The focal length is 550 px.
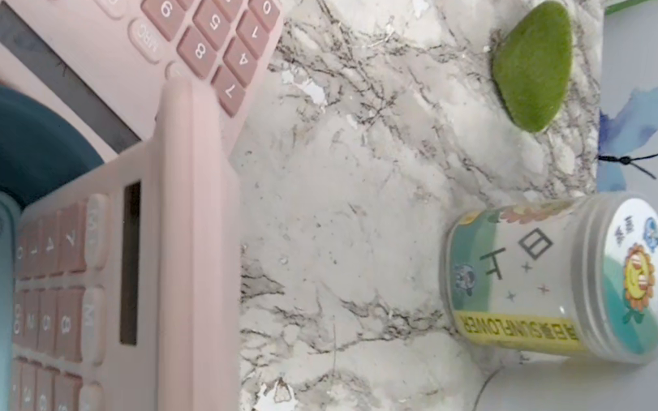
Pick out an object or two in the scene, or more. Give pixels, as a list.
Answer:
- pink calculator (186, 306)

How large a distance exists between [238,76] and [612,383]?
0.816 ft

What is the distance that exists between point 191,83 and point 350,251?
0.239 metres

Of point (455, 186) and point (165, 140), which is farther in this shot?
point (455, 186)

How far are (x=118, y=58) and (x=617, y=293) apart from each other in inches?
10.36

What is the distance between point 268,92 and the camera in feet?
0.936

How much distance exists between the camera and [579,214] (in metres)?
0.329

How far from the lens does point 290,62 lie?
29.8 cm

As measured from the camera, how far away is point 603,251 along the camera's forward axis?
312 mm

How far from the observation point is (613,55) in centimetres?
62.7

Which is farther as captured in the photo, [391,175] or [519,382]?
[519,382]

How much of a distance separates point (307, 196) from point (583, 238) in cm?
13.8

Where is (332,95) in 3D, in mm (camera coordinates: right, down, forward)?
(-2, -56, 318)

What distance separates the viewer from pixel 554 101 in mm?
423

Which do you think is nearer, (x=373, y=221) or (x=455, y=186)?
(x=373, y=221)

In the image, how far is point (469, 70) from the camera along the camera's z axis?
15.95 inches

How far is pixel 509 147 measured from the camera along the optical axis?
428mm

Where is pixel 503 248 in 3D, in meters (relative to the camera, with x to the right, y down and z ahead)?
(0.092, 0.024, 0.345)
